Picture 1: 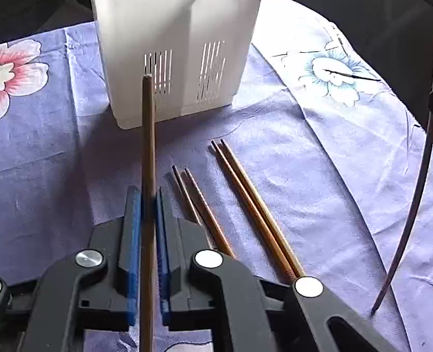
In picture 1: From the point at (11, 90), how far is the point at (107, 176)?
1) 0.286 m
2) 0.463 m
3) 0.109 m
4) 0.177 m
4

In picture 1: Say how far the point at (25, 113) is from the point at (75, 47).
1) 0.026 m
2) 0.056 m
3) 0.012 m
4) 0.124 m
4

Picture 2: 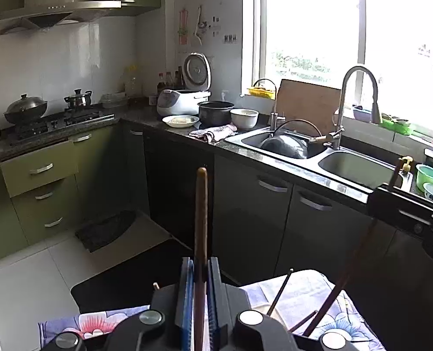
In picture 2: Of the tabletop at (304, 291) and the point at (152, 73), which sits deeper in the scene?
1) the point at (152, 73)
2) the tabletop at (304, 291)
1

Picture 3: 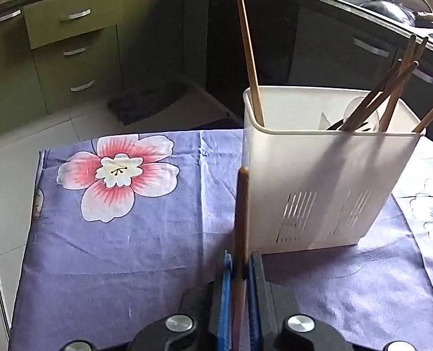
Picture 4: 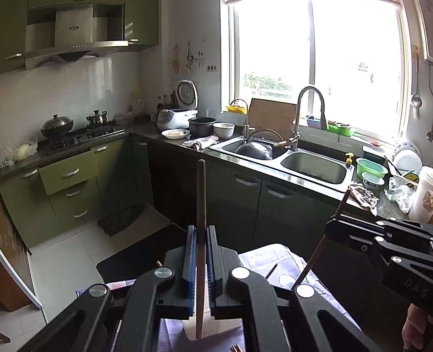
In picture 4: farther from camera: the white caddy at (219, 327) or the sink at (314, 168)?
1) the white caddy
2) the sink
2

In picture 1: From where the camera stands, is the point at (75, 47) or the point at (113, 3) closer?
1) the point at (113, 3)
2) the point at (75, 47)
1

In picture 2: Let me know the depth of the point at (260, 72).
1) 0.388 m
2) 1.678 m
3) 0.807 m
2

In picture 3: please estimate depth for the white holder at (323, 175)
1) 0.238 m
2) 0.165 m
1

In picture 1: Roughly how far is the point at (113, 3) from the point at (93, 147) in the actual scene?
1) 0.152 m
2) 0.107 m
1

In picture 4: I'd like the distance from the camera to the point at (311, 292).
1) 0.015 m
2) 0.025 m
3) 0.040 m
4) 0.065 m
4

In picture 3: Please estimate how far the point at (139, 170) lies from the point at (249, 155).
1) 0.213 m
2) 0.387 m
1

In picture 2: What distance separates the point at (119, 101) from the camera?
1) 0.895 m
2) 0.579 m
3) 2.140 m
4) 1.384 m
3

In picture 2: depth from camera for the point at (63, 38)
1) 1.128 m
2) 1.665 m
2

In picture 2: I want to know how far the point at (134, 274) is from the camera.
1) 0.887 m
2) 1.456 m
2

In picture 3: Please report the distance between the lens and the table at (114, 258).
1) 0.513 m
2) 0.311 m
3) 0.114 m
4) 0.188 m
2

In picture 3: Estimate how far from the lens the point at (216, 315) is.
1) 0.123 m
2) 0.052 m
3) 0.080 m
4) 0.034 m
3

